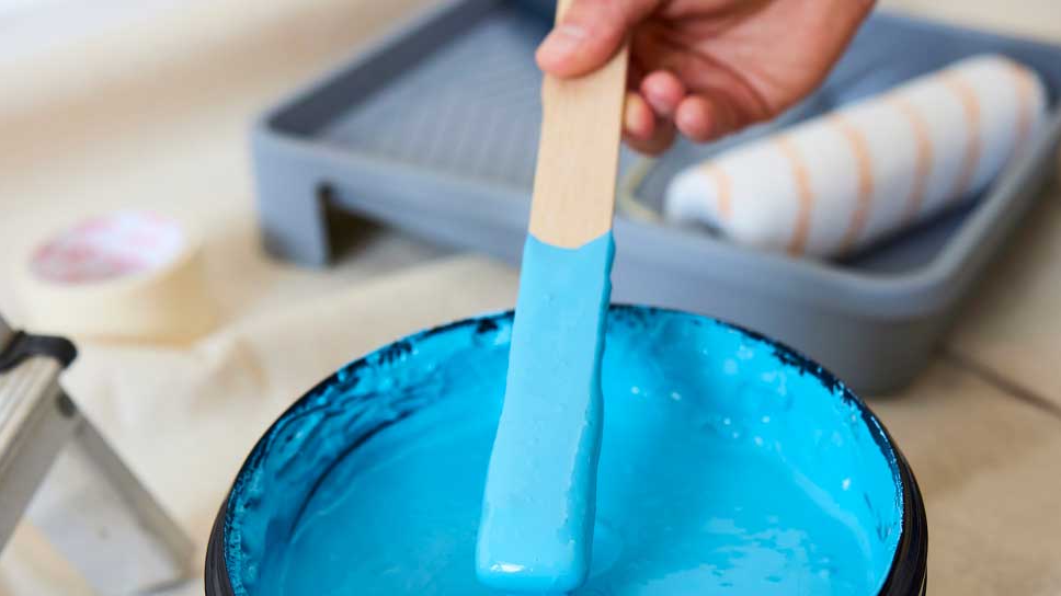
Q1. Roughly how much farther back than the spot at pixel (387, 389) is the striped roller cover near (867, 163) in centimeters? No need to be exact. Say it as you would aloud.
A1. twenty-four centimetres

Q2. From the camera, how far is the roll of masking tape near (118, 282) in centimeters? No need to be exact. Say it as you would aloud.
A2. eighty-two centimetres

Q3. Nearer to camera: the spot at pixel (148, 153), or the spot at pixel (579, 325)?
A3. the spot at pixel (579, 325)

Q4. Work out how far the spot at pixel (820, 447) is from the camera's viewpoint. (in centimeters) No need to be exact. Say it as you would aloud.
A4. fifty-seven centimetres

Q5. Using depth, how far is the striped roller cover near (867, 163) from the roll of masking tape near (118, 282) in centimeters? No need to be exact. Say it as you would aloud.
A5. thirty-nine centimetres

